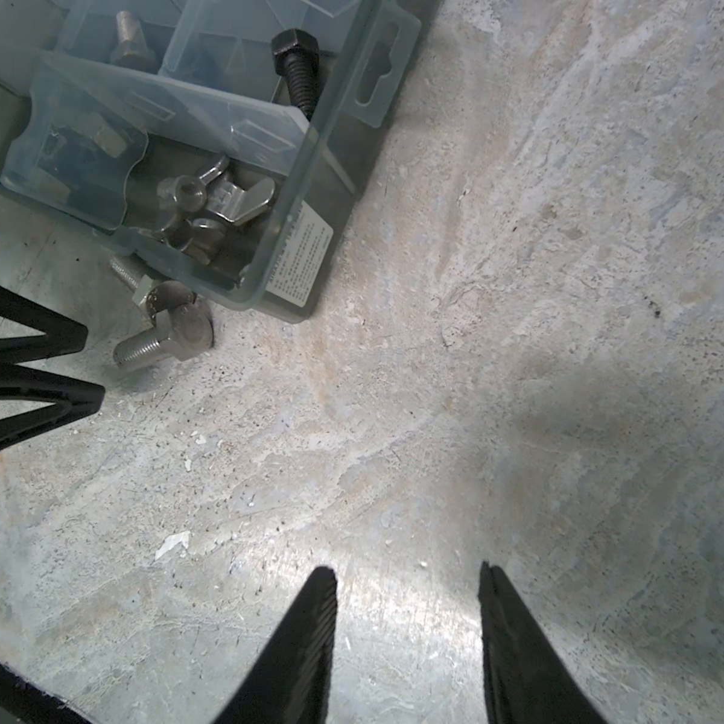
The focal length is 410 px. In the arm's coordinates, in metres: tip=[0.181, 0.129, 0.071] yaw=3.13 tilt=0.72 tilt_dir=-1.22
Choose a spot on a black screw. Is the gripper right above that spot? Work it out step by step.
Black screw: pixel (299, 62)
Where the gripper would land: (448, 531)
Error right in the picture ≈ -0.063 m
Error up in the picture ≈ 0.198 m
Picture right, in the arm's axes = (cos(yaw), sin(yaw)) = (cos(3.13), sin(3.13)) = (-1.000, 0.012)
Picture up, in the arm's axes = (-sin(yaw), cos(yaw)) = (-0.012, -1.000)
Move = error right · picture right + error up · picture up = -0.063 · (-1.000, 0.012) + 0.198 · (-0.012, -1.000) = (0.061, -0.199) m
New position = tip + move = (0.181, 0.129) + (0.061, -0.199) = (0.242, -0.070) m
Length of the move = √(0.061² + (-0.199)²) = 0.208 m
Lined up (within 0.02 m)? 0.208 ≥ 0.02, so no
